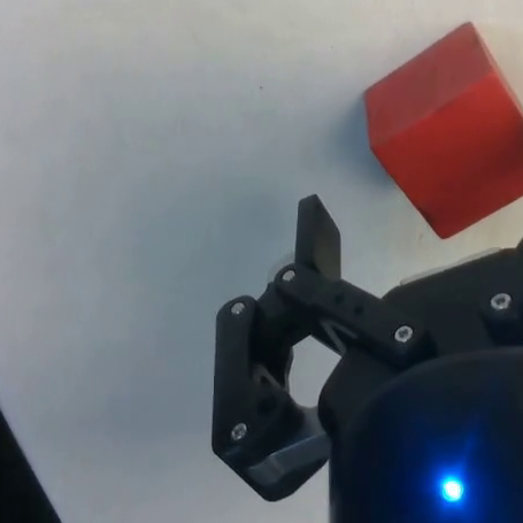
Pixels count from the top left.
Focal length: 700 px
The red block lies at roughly 23.4cm from the camera.
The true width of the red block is 4.8cm.
